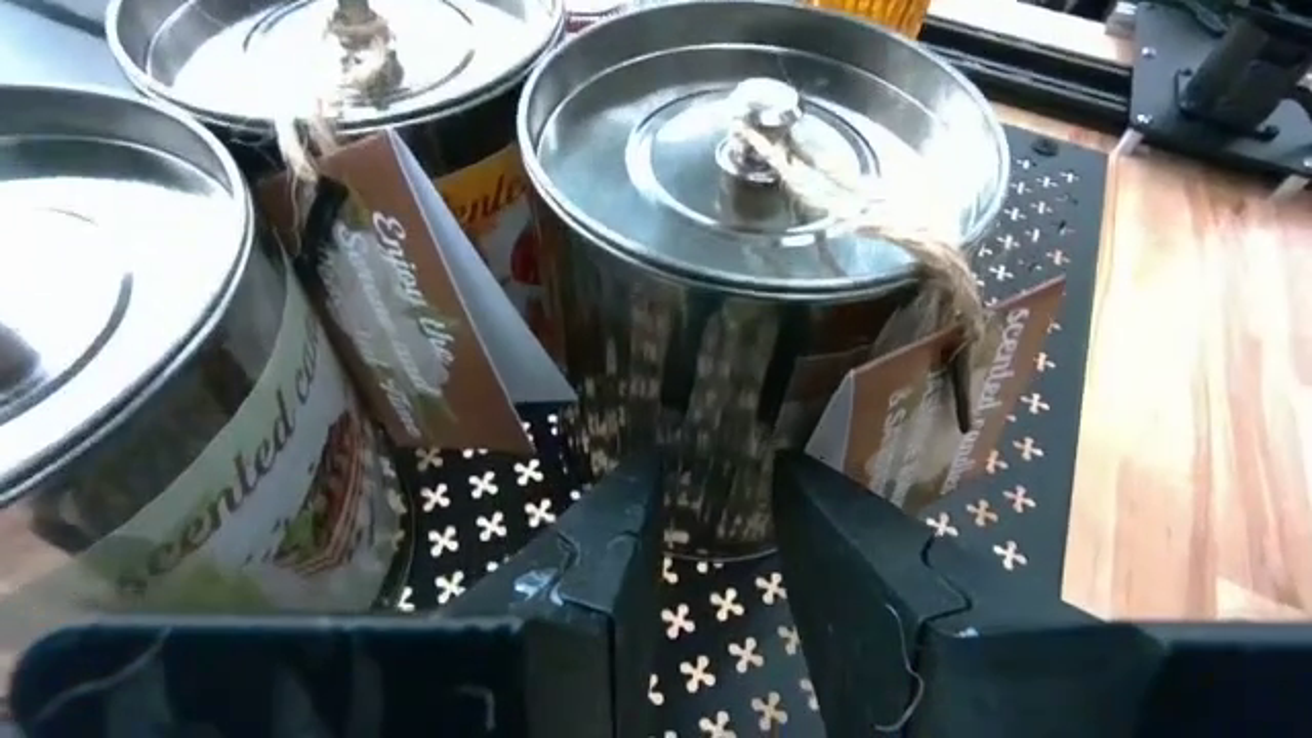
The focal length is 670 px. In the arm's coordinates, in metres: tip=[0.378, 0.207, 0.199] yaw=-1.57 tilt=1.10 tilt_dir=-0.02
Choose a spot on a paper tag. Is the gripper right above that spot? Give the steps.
Paper tag: at (933, 400)
Going straight down, the gripper lands at: (721, 492)
Gap right in the picture ≈ 0.028 m
Gap up in the picture ≈ 0.001 m
Picture right, in the arm's axes = (cos(yaw), sin(yaw)) = (cos(-1.57), sin(-1.57)) = (0.001, -1.000)
Picture up, in the arm's axes = (-sin(yaw), cos(yaw)) = (1.000, 0.001)
Move = gap right × picture right + gap up × picture up = 0.028 × (0.001, -1.000) + 0.001 × (1.000, 0.001) = (0.001, -0.028) m
New position = tip + move = (0.378, 0.207) + (0.001, -0.028) = (0.379, 0.179) m
Length of the move = √(0.001² + (-0.028)²) = 0.028 m
Lined up (within 0.02 m)? 0.028 ≥ 0.02, so no
